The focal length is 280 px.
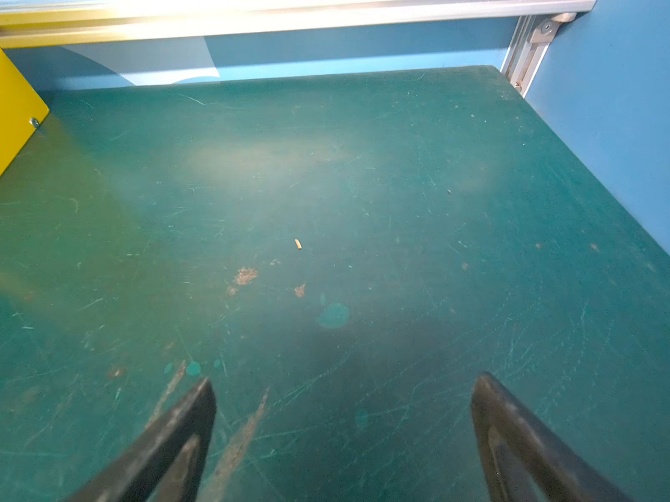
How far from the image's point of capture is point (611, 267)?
0.197 meters

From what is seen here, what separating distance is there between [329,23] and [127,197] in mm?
269

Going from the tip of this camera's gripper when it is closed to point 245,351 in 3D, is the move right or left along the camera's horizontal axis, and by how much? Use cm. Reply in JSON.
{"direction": "left", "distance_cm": 5.3}

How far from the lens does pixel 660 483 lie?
13.4cm

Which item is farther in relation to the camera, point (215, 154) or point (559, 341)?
point (215, 154)

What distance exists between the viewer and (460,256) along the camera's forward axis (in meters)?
0.203

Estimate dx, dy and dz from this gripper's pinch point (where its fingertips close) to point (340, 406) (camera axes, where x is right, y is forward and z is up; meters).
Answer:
(0.002, 0.055, -0.030)

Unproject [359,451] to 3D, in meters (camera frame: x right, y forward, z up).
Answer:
(0.012, 0.142, -0.090)

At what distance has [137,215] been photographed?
0.230m

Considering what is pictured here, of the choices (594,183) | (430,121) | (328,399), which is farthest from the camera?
(430,121)

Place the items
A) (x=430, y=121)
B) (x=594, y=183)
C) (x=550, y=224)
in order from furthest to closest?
(x=430, y=121)
(x=594, y=183)
(x=550, y=224)

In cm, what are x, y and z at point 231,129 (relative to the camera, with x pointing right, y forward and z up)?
(-11.2, 29.8, 12.4)

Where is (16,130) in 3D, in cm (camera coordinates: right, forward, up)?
(-32.5, 28.0, 11.4)

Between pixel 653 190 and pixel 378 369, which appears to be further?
pixel 653 190

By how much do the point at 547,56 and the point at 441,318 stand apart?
389mm

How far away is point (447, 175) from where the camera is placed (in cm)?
25.2

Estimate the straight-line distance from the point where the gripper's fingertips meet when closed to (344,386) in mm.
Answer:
64

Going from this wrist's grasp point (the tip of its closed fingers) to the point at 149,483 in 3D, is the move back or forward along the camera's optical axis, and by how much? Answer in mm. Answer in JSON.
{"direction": "back", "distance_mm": 33}

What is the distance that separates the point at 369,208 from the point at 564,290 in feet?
0.469

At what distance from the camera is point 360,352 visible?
0.168 metres

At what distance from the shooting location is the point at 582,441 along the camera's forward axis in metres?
0.143

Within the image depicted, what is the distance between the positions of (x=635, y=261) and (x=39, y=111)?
1.893 feet

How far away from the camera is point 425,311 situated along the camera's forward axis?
181 mm

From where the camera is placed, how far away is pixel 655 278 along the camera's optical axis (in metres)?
0.191

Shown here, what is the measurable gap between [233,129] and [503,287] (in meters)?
0.286

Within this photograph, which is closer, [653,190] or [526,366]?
[526,366]

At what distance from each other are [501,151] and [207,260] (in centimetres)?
28.0
